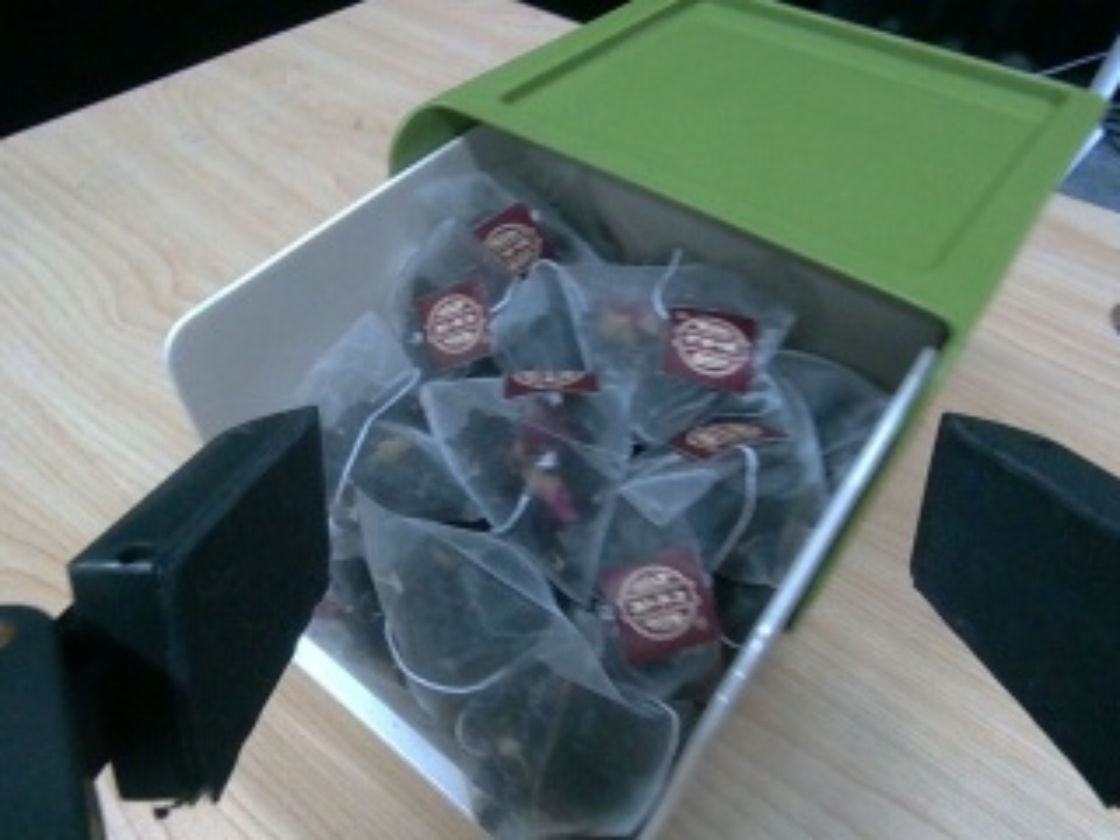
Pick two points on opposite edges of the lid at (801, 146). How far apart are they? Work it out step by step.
Actual span ~ 13.6 cm
Endpoints: (512, 62), (1033, 214)
Apparent span = sqrt((1033 - 512)**2 + (214 - 62)**2) = 543 px
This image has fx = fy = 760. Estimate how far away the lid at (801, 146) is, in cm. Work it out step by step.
Distance from the camera = focal length * actual span / apparent span = 760 * 13.6 / 543 = 19.0 cm
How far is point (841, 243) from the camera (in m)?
0.158
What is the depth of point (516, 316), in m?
0.192
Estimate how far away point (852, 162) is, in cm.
18.7
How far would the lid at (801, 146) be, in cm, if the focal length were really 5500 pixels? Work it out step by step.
Distance from the camera = focal length * actual span / apparent span = 5500 * 13.6 / 543 = 137.8 cm
